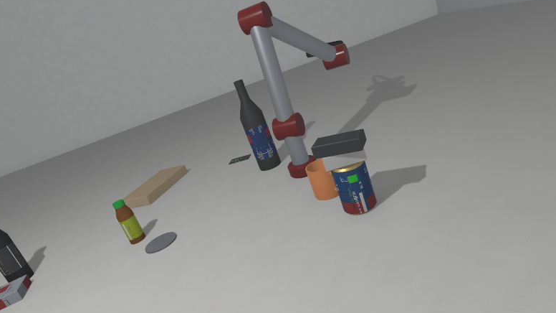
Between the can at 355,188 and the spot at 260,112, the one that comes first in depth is the can at 355,188.
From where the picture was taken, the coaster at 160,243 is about 96.9 cm away.
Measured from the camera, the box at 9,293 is 94.9 cm away.
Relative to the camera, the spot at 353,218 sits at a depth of 75.7 cm.
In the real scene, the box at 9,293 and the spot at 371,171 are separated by 96.8 cm, point to point.
